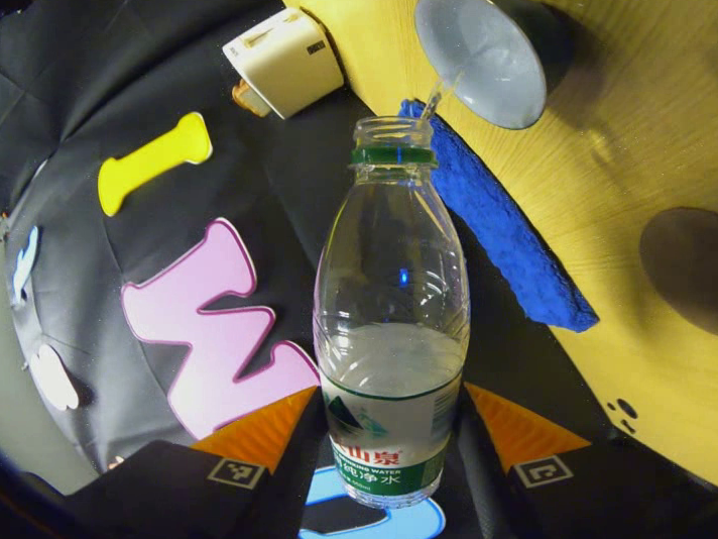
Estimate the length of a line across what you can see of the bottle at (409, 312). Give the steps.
Real size ≈ 5.4 cm
Opposite edges: (314, 312), (468, 312)
Apparent size = 468 − 314 = 154 px
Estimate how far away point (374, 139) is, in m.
0.106
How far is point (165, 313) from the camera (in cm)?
48.3
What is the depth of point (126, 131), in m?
0.620
